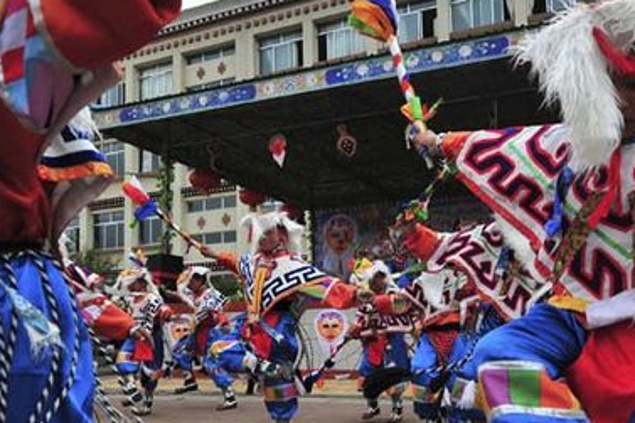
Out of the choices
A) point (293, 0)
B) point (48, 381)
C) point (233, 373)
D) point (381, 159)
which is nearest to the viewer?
point (48, 381)

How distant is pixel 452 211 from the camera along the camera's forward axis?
63.3ft

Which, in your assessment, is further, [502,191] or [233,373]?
[233,373]

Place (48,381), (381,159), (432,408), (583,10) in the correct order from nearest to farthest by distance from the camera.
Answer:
(48,381), (583,10), (432,408), (381,159)

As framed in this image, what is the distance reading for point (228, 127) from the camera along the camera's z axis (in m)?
16.4

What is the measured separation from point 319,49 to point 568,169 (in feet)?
77.6

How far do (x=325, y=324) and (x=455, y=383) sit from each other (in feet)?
21.0

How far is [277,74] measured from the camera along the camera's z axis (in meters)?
14.7

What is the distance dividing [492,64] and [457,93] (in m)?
1.45

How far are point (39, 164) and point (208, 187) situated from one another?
16012mm

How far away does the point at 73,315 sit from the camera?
157 cm

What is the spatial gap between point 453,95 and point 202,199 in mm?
16781

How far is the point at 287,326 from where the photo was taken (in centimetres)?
647

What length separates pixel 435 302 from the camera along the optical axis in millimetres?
7016

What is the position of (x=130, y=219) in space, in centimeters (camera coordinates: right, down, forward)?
(-736, 43, 2835)

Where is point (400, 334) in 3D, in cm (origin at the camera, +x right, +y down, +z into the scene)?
(108, 161, 889)

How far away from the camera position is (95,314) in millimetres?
2099

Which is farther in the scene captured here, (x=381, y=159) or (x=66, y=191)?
(x=381, y=159)

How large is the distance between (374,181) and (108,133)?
715 centimetres

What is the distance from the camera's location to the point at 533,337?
6.66 ft

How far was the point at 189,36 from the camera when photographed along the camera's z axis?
90.8 feet

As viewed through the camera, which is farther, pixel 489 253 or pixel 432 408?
pixel 432 408

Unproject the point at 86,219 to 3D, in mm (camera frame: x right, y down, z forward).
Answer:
(-9735, 466, 30460)
